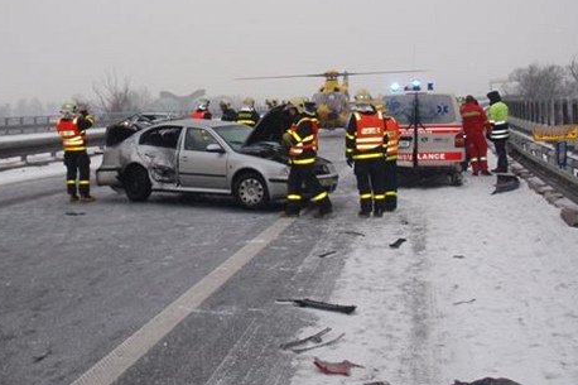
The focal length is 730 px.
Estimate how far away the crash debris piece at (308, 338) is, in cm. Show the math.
Edges: (280, 348), (331, 329)
Actual span ≈ 40.0 cm
Apparent span = √((331 - 280)² + (348 - 329)²) = 54 px
Distance = focal length × actual span / apparent span = 730 × 40.0 / 54 = 540.7 cm
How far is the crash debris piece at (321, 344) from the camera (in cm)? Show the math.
Edges: (292, 352), (345, 335)
Actual span ≈ 40.2 cm
Apparent span = √((345 - 292)² + (352 - 335)²) = 56 px
Distance = focal length × actual span / apparent span = 730 × 40.2 / 56 = 524.0 cm
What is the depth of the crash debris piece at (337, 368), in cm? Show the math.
Edges: (313, 363), (362, 367)
Actual span ≈ 32.5 cm
Apparent span = √((362 - 313)² + (367 - 363)²) = 49 px
Distance = focal length × actual span / apparent span = 730 × 32.5 / 49 = 484.2 cm
